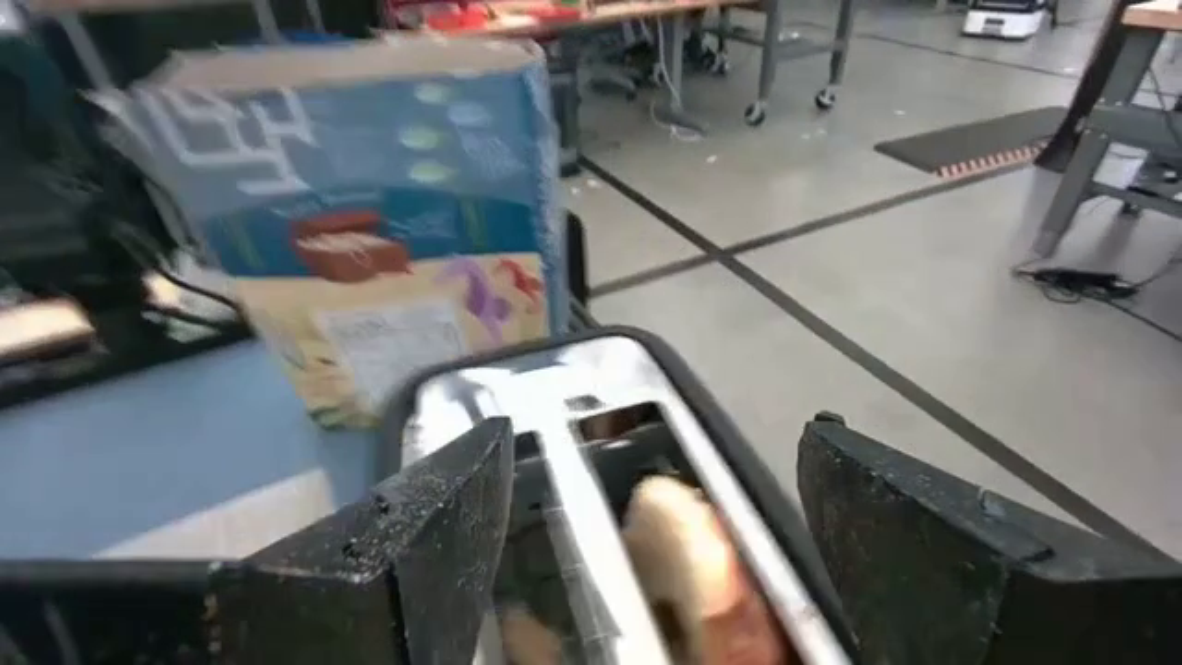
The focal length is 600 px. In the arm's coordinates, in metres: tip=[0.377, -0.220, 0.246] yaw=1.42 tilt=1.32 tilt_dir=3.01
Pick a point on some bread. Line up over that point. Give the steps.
Bread: pixel (682, 538)
Spot straight below the gripper: (650, 634)
Error right in the image ≈ 0.009 m
Error up in the image ≈ 0.021 m
Image right, in the arm's axes = (cos(yaw), sin(yaw)) = (cos(1.42), sin(1.42)) = (0.150, 0.989)
Image up, in the arm's axes = (-sin(yaw), cos(yaw)) = (-0.989, 0.150)
Move = error right × image right + error up × image up = 0.009 × (0.150, 0.989) + 0.021 × (-0.989, 0.150) = (-0.019, 0.012) m
Target = tip + move = (0.377, -0.220) + (-0.019, 0.012) = (0.358, -0.208) m
Distance to move = √((-0.019)² + 0.012²) = 0.022 m
Lined up before the move (within 0.02 m)? 0.022 ≥ 0.02, so no
